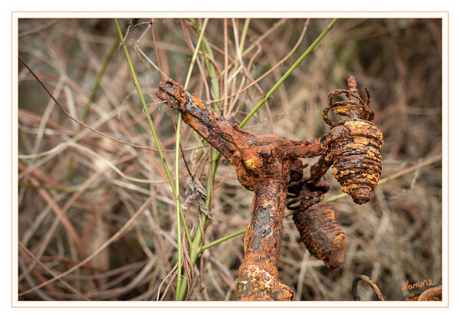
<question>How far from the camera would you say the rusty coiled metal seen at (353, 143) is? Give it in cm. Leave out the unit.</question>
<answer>35.7</answer>
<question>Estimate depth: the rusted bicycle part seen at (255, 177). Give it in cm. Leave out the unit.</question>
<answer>38.8</answer>
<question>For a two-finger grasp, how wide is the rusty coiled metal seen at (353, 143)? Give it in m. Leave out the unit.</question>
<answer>0.037</answer>
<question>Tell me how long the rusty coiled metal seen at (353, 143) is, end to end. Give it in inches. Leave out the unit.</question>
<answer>3.1</answer>
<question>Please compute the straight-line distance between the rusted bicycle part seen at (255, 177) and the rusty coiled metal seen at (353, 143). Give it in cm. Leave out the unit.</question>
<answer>7.2</answer>
